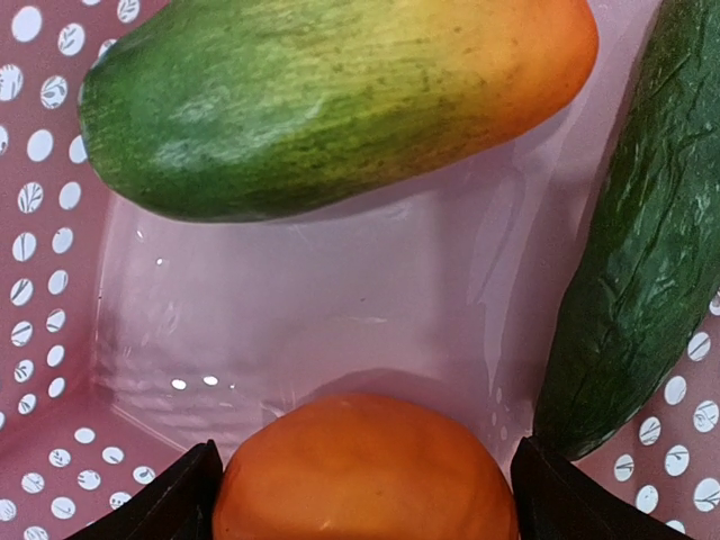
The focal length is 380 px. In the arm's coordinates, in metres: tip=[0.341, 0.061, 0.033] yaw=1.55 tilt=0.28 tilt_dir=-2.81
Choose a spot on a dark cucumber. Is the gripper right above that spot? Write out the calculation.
Dark cucumber: pixel (641, 249)
Where the gripper would land: (373, 416)
Gap right in the image ≈ 0.064 m
Gap up in the image ≈ 0.058 m
Image right, in the arm's axes = (cos(yaw), sin(yaw)) = (cos(1.55), sin(1.55)) = (0.021, 1.000)
Image up, in the arm's axes = (-sin(yaw), cos(yaw)) = (-1.000, 0.021)
Move = gap right × image right + gap up × image up = 0.064 × (0.021, 1.000) + 0.058 × (-1.000, 0.021) = (-0.057, 0.065) m
Target = tip + move = (0.341, 0.061) + (-0.057, 0.065) = (0.284, 0.126) m
Length of the move = √((-0.057)² + 0.065²) = 0.086 m
Lined up (within 0.02 m)? 0.086 ≥ 0.02, so no
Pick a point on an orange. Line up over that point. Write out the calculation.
Orange: pixel (366, 474)
Where the gripper would land: (373, 416)
Gap right in the image ≈ 0.003 m
Gap up in the image ≈ 0.017 m, after correcting for the viewing angle (in raw pixels, the point is below the landing spot)
Image right, in the arm's axes = (cos(yaw), sin(yaw)) = (cos(1.55), sin(1.55)) = (0.021, 1.000)
Image up, in the arm's axes = (-sin(yaw), cos(yaw)) = (-1.000, 0.021)
Move = gap right × image right + gap up × image up = 0.003 × (0.021, 1.000) + 0.017 × (-1.000, 0.021) = (-0.017, 0.003) m
Target = tip + move = (0.341, 0.061) + (-0.017, 0.003) = (0.324, 0.064) m
Length of the move = √((-0.017)² + 0.003²) = 0.017 m
Lined up before the move (within 0.02 m)? 0.017 < 0.02, so yes
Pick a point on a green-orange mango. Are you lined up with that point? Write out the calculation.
Green-orange mango: pixel (339, 91)
Where the gripper would land: (373, 416)
Gap right in the image ≈ 0.000 m
Gap up in the image ≈ 0.085 m
Image right, in the arm's axes = (cos(yaw), sin(yaw)) = (cos(1.55), sin(1.55)) = (0.021, 1.000)
Image up, in the arm's axes = (-sin(yaw), cos(yaw)) = (-1.000, 0.021)
Move = gap right × image right + gap up × image up = 0.000 × (0.021, 1.000) + 0.085 × (-1.000, 0.021) = (-0.085, 0.002) m
Target = tip + move = (0.341, 0.061) + (-0.085, 0.002) = (0.256, 0.063) m
Length of the move = √((-0.085)² + 0.002²) = 0.085 m
Lined up (within 0.02 m)? 0.085 ≥ 0.02, so no
